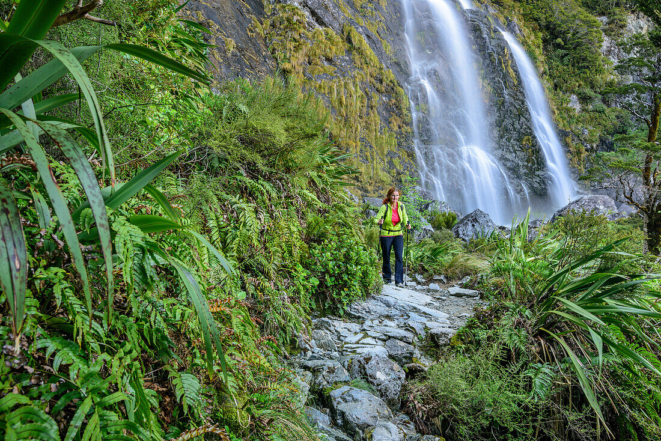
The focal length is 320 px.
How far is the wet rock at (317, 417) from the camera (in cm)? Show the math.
Endpoints: (304, 411), (330, 424)
Actual size ≈ 19.3 cm
Size in pixels = √((330 - 304)² + (424 - 411)²) = 29 px
Distance from the camera = focal length · actual size / size in pixels = 320 · 19.3 / 29 = 213.0 cm
